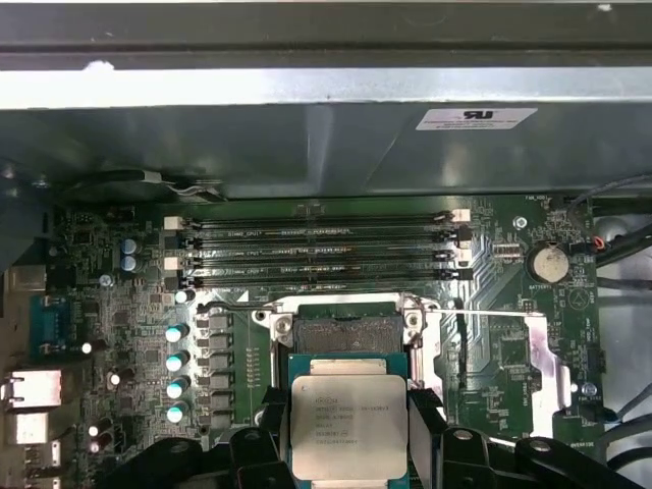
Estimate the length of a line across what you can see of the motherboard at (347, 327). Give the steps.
Real size: about 30.7 cm
Opposite edges: (28, 351), (596, 310)
Apparent size = sqrt((596 - 28)^2 + (351 - 310)^2) = 569 px
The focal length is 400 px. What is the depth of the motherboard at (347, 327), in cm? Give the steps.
Depth = focal length * real size / apparent size = 400 * 30.7 / 569 = 21.6 cm
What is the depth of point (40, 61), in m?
0.07
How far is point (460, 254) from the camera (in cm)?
20.9
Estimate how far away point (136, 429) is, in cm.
21.5
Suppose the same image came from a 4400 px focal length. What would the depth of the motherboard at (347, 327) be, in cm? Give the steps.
Depth = focal length * real size / apparent size = 4400 * 30.7 / 569 = 237.4 cm
